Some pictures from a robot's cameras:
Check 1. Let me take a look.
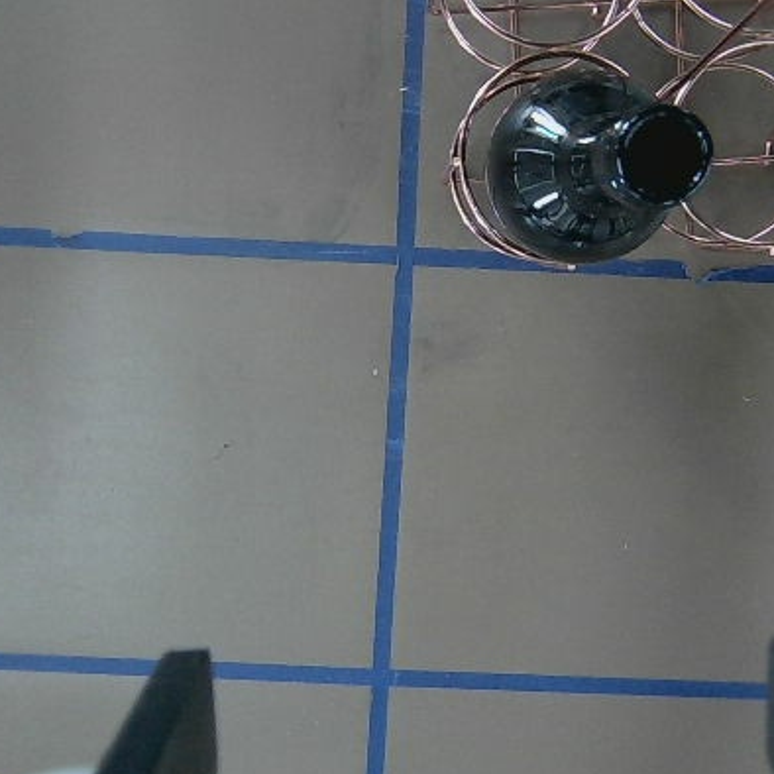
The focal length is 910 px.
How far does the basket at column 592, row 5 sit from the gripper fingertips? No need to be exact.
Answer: About 0.40 m
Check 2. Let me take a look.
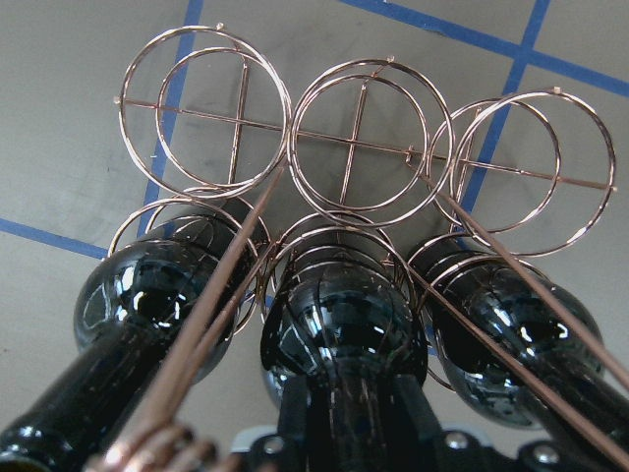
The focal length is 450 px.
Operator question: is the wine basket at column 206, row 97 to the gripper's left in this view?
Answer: Yes
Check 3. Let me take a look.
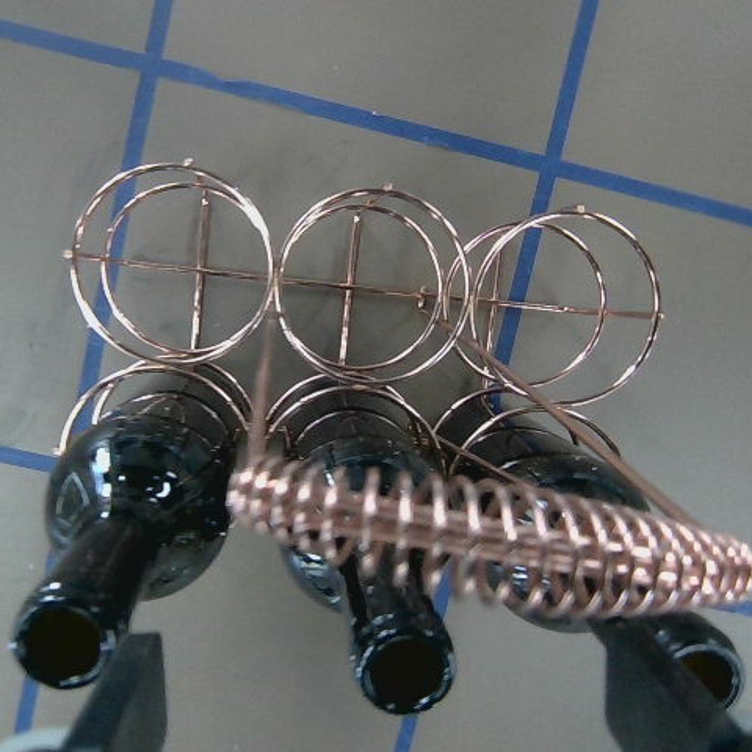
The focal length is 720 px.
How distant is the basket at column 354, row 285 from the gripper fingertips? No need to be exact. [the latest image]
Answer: About 0.30 m
